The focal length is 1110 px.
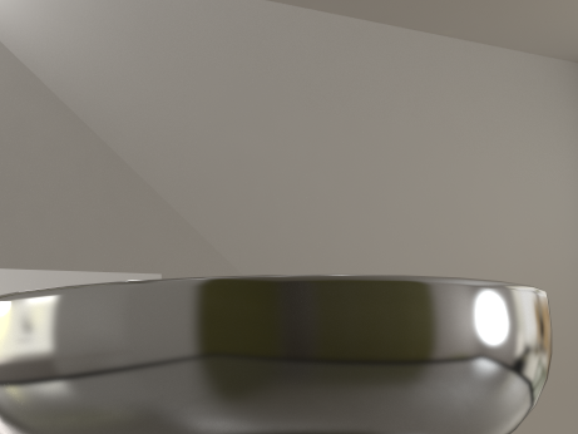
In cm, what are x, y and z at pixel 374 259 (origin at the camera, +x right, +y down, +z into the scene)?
(35, 17, 455)

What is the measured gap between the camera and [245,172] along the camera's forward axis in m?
4.29

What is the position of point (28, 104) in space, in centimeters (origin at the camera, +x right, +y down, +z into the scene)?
(-89, -38, 388)

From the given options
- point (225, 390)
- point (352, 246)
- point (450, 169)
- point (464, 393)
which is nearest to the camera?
point (225, 390)

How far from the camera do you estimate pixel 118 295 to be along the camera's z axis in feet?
1.53

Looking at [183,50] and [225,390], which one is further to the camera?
[183,50]

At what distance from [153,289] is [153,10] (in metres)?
3.84

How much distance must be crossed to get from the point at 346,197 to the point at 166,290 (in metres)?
4.08

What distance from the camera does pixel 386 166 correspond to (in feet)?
15.3

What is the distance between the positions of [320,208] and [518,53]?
4.51ft

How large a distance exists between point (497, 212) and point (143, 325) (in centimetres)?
460

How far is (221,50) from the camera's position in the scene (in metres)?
4.32

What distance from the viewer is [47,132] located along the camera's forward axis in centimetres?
390

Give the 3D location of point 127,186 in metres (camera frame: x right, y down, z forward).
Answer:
(-0.58, -0.11, 4.02)

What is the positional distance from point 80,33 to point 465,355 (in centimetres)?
370

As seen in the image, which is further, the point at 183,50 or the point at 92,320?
the point at 183,50

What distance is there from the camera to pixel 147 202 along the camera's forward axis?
13.3 feet

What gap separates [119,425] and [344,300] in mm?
110

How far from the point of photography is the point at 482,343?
1.61ft

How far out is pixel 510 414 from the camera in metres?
0.52

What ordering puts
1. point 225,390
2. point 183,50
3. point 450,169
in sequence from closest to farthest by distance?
point 225,390
point 183,50
point 450,169

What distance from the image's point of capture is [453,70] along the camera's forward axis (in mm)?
4934

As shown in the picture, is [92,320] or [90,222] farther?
[90,222]
